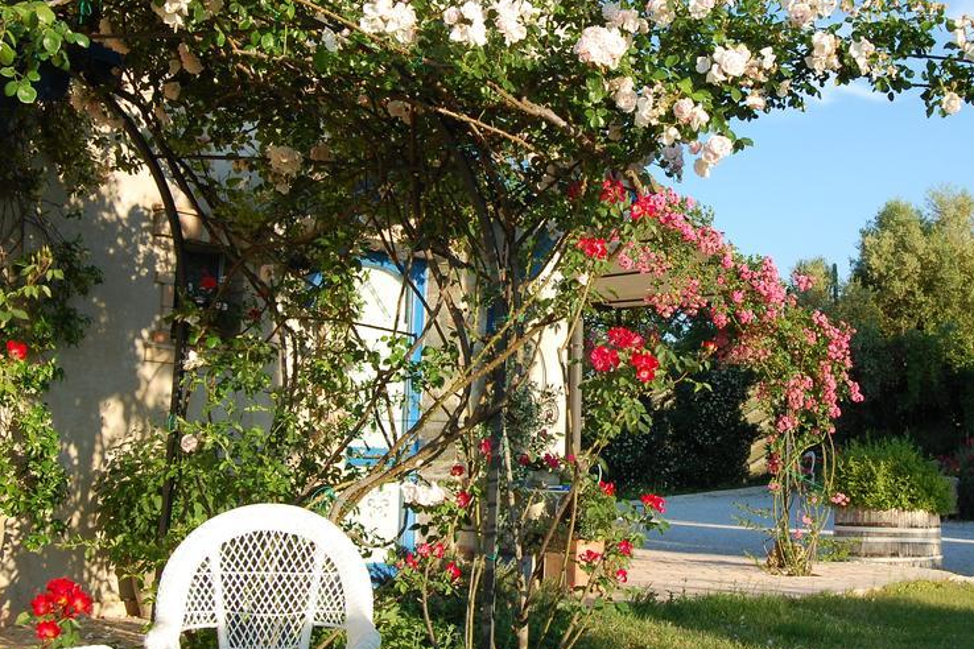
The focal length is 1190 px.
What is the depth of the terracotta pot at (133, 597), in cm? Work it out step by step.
Endpoints: (134, 574), (134, 618)
Physical span ≈ 23.0 cm
Apparent span = 618 - 574 = 44 px
Depth = focal length · physical span / apparent span = 1190 · 23.0 / 44 = 622.0 cm
